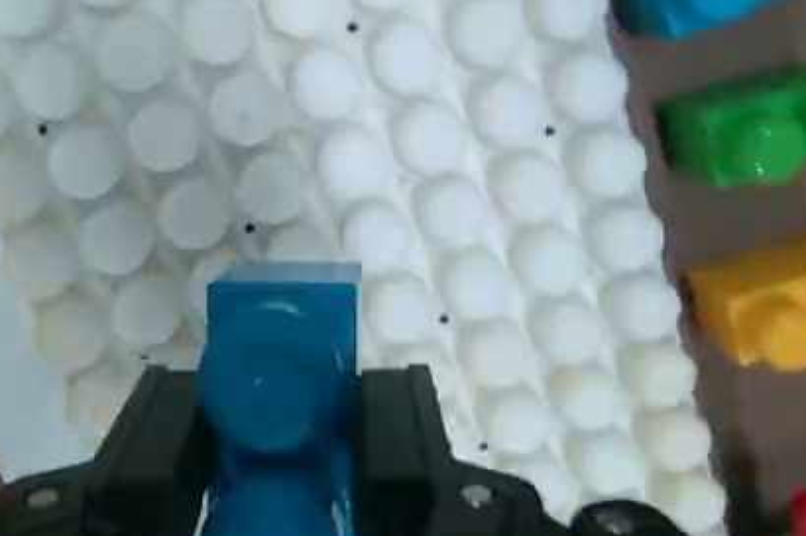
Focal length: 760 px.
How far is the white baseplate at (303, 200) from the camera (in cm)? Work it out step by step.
True span ~ 24.8 cm
Endpoints: (3, 271), (627, 125)
Span in the image = sqrt((627 - 3)**2 + (271 - 125)**2) = 641 px
Distance from the camera = focal length * true span / span in the image = 760 * 24.8 / 641 = 29.4 cm
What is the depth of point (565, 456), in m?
0.323
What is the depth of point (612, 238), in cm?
29.7
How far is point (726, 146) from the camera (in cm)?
28.6
